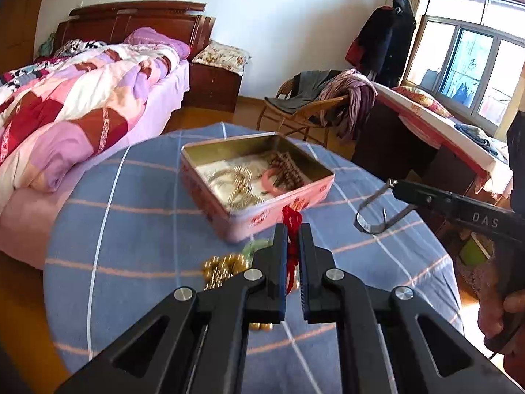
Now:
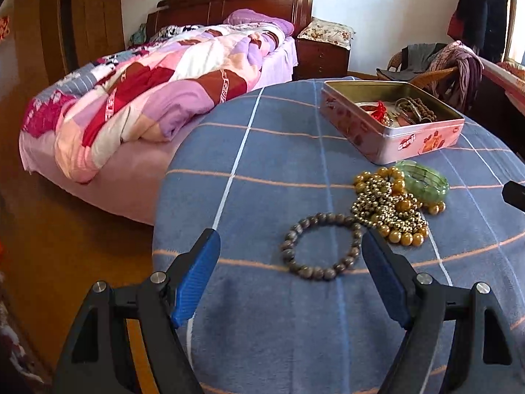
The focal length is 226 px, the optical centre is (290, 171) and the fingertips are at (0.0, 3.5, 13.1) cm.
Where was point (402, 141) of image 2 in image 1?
[253, 219]
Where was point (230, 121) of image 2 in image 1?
[93, 196]
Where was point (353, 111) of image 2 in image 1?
[203, 189]
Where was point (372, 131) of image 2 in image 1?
[219, 213]
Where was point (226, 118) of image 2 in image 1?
[90, 192]
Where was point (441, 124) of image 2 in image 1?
[302, 190]
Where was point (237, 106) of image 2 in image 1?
[101, 176]
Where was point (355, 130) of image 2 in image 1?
[206, 207]
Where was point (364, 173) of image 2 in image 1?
[212, 258]
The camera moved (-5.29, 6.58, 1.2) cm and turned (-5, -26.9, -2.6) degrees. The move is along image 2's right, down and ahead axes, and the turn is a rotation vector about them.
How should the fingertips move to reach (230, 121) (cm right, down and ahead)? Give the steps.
In image 1: (93, 196)
Lens distortion: too large to triangulate
Depth ≈ 27.9 cm
Right of the camera ≈ -7.7 cm
Down from the camera ≈ -6.6 cm
From the fingertips = (right, down, depth) − fingertips = (-7.7, -6.6, 27.9) − (0.0, 3.5, 13.1) = (-7.7, -10.1, 14.8) cm
Between the fingers? no
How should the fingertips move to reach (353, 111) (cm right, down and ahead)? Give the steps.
In image 1: (203, 189)
Lens distortion: too large to triangulate
Depth ≈ 25.5 cm
Right of the camera ≈ 7.6 cm
Down from the camera ≈ -7.2 cm
From the fingertips = (right, down, depth) − fingertips = (7.6, -7.2, 25.5) − (0.0, 3.5, 13.1) = (7.6, -10.7, 12.4) cm
Between the fingers? no
